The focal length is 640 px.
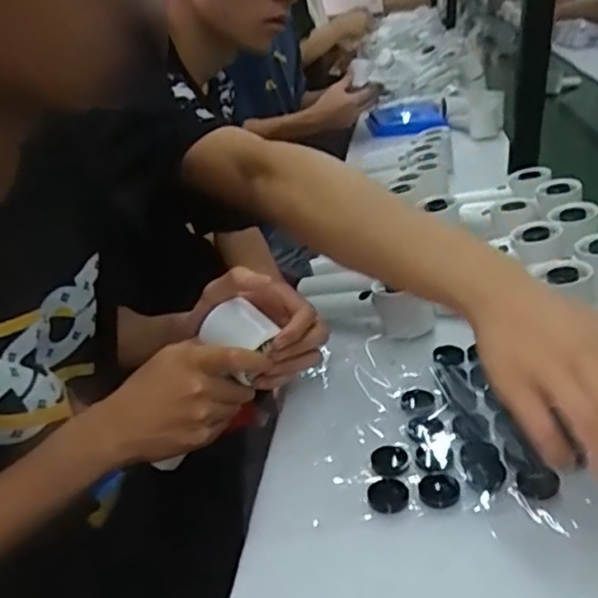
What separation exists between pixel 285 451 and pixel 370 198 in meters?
0.216

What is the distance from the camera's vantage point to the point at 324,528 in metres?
0.457

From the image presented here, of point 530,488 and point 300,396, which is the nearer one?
point 530,488

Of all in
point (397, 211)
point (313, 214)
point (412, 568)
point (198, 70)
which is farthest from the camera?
point (198, 70)

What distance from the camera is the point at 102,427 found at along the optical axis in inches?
20.55

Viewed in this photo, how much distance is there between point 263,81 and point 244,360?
1001 mm

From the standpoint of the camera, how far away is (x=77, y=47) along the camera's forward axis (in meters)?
0.542

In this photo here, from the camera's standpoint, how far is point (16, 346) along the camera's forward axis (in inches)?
20.48

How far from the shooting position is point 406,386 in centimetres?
59.4

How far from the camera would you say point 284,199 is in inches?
22.30

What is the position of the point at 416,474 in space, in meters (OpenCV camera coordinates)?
(0.090, 0.135, 0.482)

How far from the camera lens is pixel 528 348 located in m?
0.398

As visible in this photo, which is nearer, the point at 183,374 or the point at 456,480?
the point at 456,480

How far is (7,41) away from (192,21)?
391 millimetres

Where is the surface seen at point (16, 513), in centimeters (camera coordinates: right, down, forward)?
(-22.2, 16.9, 50.4)

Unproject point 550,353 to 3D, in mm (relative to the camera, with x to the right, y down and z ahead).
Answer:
(153, 33, 383)

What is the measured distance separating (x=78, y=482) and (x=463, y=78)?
145.5cm

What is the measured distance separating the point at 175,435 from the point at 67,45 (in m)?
0.327

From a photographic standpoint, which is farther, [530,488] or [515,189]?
[515,189]

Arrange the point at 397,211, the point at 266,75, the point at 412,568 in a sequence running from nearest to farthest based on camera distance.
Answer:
the point at 412,568 → the point at 397,211 → the point at 266,75

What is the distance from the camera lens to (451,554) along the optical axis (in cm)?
42.6

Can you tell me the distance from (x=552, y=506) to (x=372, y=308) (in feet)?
0.965

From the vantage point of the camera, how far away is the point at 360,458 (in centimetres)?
50.4
